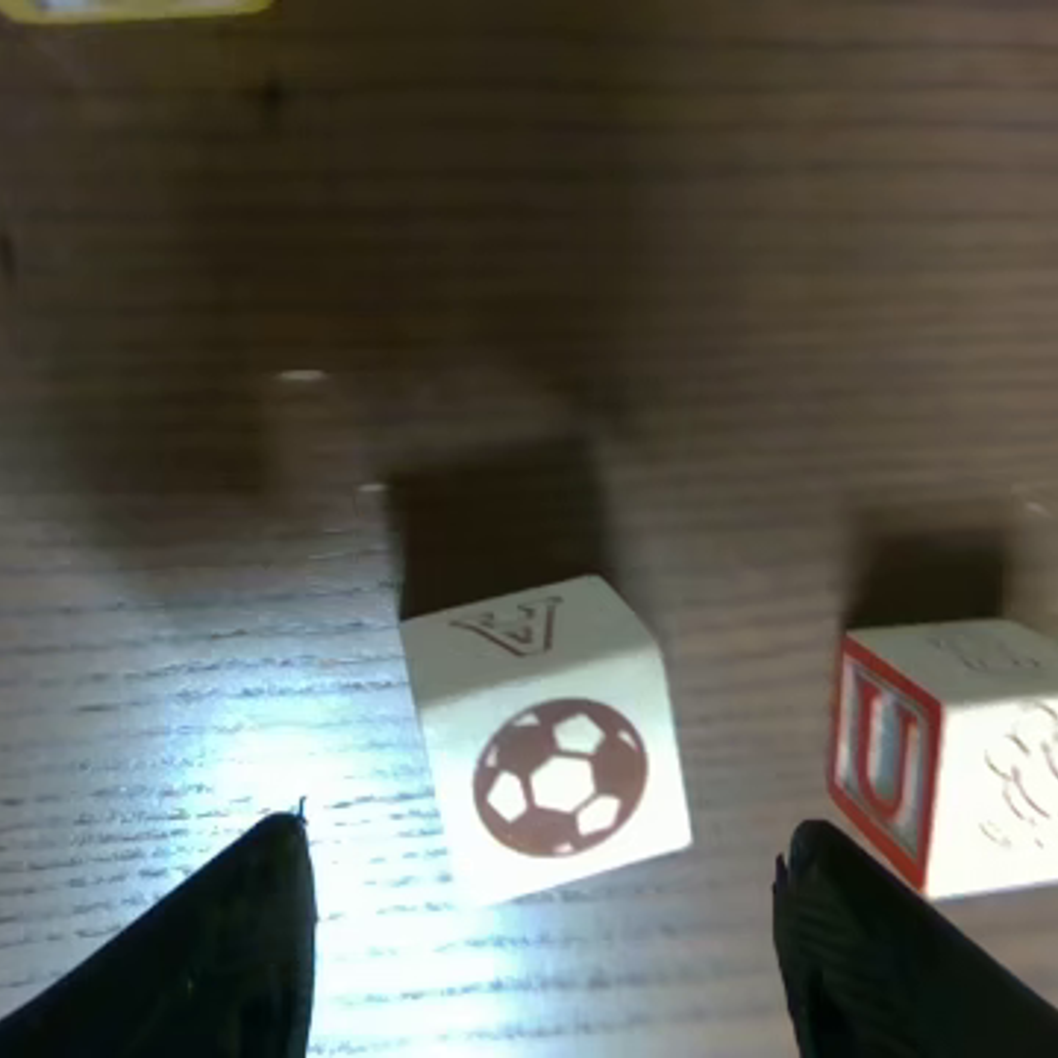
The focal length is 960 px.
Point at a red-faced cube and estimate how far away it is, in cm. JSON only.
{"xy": [983, 750], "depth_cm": 12.9}
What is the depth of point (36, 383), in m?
0.12
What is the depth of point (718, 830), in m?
0.16
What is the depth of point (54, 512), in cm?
12.7
